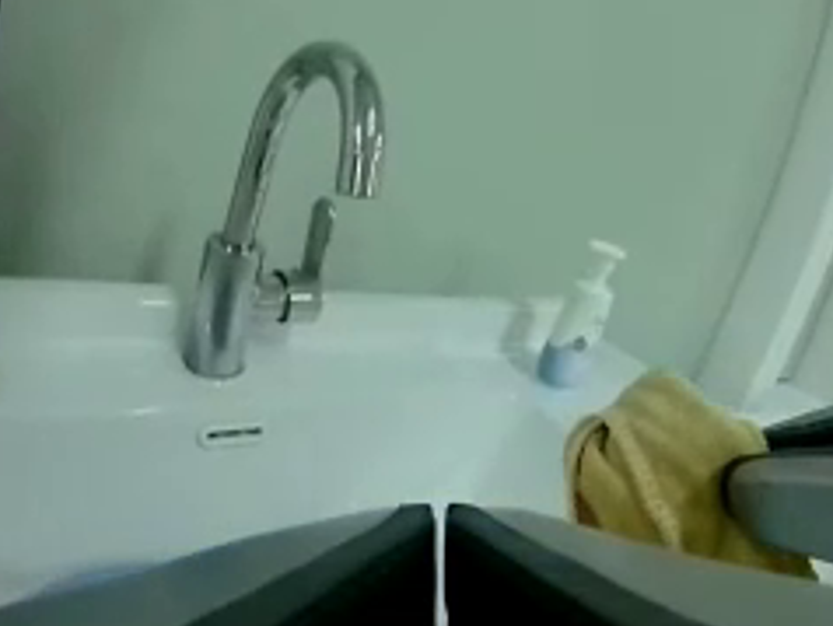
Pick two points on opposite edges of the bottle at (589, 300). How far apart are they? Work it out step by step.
True size ≈ 15.9 cm
Opposite edges: (555, 382), (613, 247)
Size in pixels = √((613 − 555)² + (382 − 247)²) = 147 px
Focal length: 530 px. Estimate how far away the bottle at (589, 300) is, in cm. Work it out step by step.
Distance from the camera = focal length × true size / size in pixels = 530 × 15.9 / 147 = 57.3 cm
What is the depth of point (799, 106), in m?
1.172
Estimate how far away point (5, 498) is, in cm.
26.9
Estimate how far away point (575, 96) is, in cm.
76.7
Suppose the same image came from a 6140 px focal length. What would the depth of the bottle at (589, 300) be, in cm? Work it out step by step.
Distance from the camera = focal length × true size / size in pixels = 6140 × 15.9 / 147 = 664.1 cm
